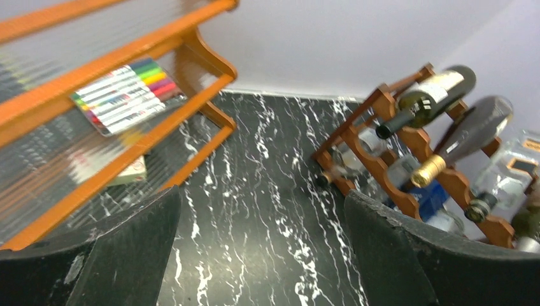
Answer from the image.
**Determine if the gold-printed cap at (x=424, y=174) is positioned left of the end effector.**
No.

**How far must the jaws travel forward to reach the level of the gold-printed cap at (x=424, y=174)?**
Around 170 mm.

